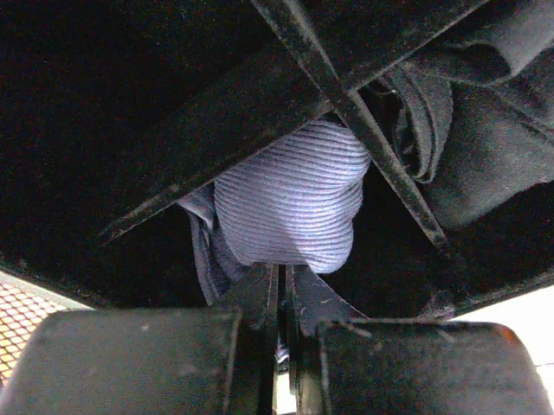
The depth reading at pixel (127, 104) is 5.2 in.
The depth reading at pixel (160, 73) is 4.8 in.
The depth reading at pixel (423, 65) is 3.2 in.
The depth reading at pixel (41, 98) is 4.4 in.
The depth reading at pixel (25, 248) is 3.4 in.
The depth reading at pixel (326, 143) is 3.6 in.
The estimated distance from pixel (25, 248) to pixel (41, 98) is 2.2 in.
